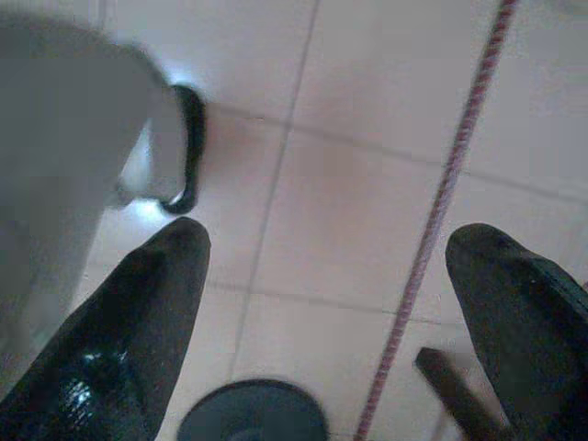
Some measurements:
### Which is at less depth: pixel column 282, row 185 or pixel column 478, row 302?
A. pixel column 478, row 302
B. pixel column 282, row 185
A. pixel column 478, row 302

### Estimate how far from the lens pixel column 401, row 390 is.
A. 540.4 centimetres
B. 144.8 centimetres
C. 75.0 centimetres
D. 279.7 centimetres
C. 75.0 centimetres

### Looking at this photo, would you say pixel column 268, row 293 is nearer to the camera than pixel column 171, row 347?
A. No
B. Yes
A. No

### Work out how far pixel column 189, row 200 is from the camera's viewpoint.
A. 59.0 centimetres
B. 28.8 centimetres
A. 59.0 centimetres

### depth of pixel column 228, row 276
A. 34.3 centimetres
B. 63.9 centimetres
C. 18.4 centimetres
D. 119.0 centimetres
B. 63.9 centimetres

